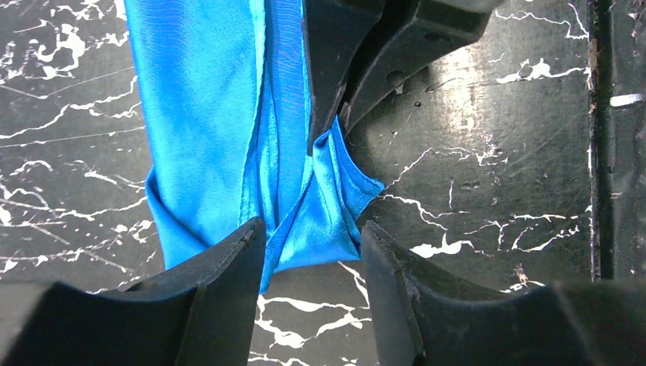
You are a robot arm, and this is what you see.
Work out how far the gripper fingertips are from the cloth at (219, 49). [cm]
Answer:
12.5 centimeters away.
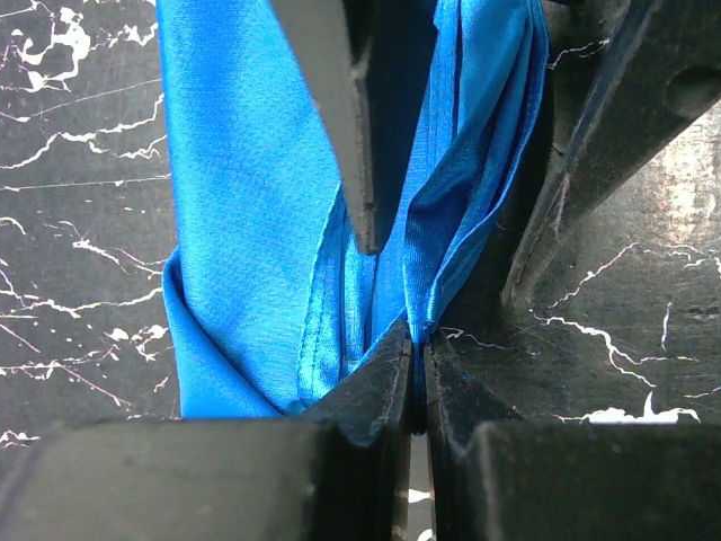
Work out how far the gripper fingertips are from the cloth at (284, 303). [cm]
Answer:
6.2 centimeters away.
